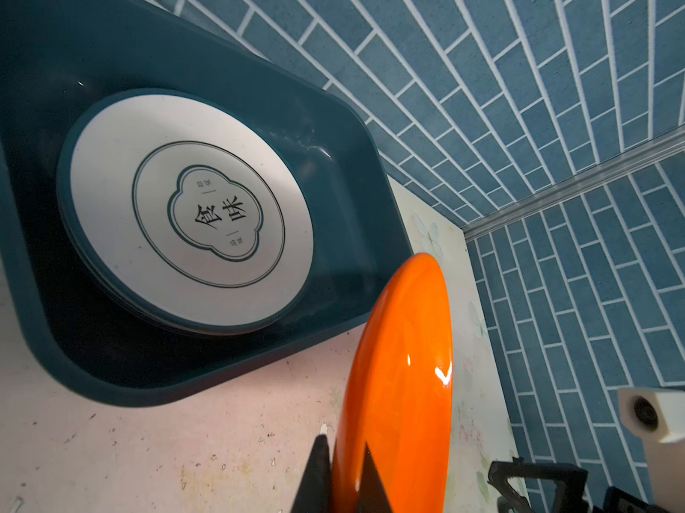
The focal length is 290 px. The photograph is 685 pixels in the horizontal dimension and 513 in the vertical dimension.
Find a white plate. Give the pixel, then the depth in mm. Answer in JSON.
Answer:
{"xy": [186, 213], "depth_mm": 213}

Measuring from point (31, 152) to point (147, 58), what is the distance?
0.349 feet

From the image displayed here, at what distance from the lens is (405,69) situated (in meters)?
0.434

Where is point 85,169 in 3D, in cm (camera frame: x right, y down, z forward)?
(-15.1, -4.8, 17.1)

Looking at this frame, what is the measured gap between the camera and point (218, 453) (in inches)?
8.08

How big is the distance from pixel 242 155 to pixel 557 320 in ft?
2.454

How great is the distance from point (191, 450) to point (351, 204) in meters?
0.323

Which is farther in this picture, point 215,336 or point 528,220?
point 528,220

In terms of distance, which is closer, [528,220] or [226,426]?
[226,426]

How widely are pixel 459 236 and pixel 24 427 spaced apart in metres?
0.798

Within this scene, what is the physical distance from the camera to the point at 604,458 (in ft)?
1.802

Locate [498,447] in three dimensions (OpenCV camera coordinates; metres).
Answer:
(0.306, 0.351, 0.541)

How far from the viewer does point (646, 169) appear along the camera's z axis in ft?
2.066

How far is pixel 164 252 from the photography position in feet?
0.624

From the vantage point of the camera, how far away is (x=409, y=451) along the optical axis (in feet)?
0.470

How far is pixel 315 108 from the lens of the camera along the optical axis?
35.9cm

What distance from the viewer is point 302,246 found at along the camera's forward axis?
0.268 meters

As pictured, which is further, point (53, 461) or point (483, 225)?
point (483, 225)
